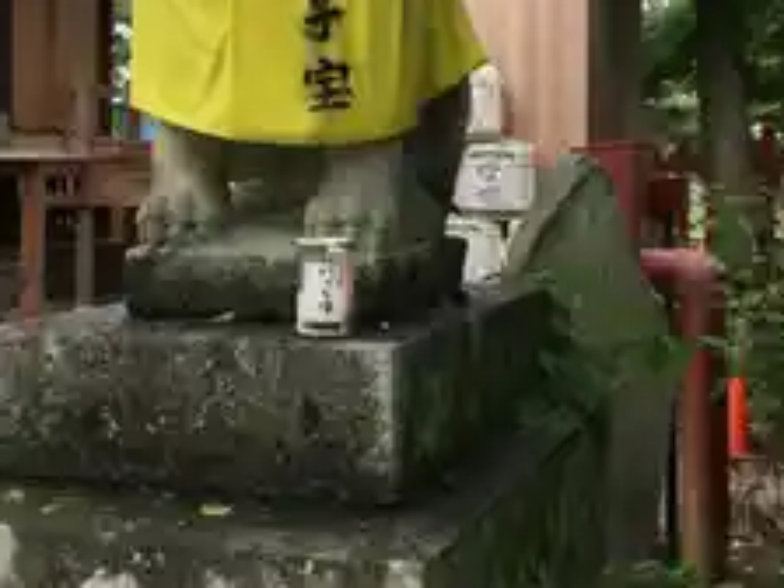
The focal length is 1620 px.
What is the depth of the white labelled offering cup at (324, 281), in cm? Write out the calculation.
Edge pixels: (326, 235), (324, 338)
True size ≈ 13.5 cm
Size in the image = √((326 - 324)² + (338 - 235)²) = 103 px
Depth = focal length · true size / size in the image = 1620 · 13.5 / 103 = 212.3 cm
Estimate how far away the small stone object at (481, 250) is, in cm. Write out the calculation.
Edge pixels: (476, 215), (476, 286)
True size ≈ 35.7 cm
Size in the image = 286 - 215 = 71 px
Depth = focal length · true size / size in the image = 1620 · 35.7 / 71 = 814.6 cm
